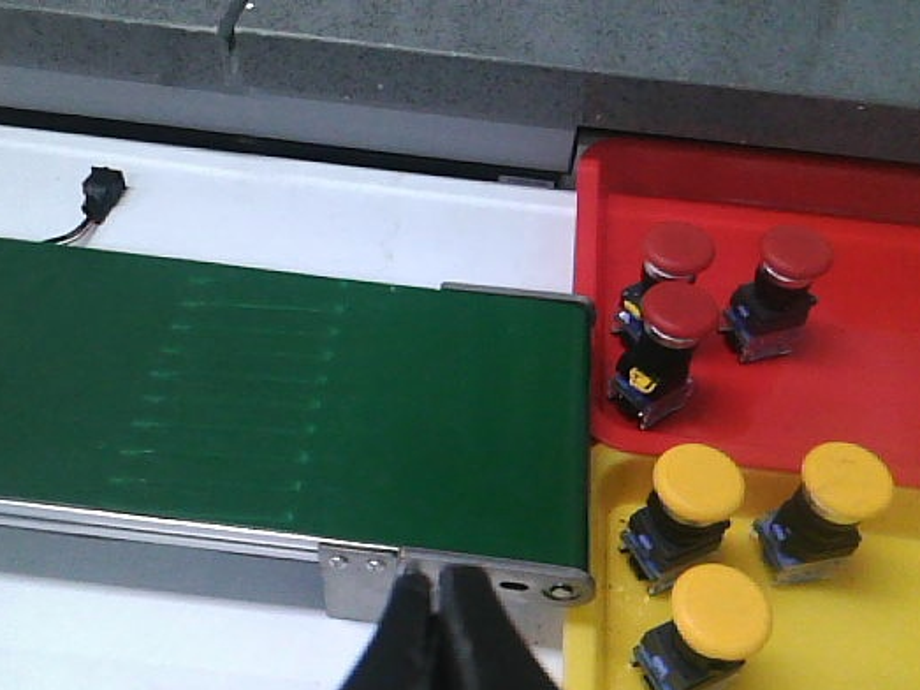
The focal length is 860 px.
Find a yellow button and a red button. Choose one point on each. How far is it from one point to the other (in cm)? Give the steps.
Yellow button: at (723, 615), depth ≈ 33.0 cm
Red button: at (676, 247), depth ≈ 45.2 cm
Gap across the image ≈ 16.2 cm
Depth gap = 45.2 − 33.0 = 12.2 cm
Distance = √(gap across the image² + depth gap²) = √(16.2² + 12.2²) = 20.3 cm
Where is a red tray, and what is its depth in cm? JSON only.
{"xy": [894, 370], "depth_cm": 50.6}
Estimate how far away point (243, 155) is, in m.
0.61
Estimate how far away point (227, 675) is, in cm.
39.0
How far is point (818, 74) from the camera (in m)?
0.53
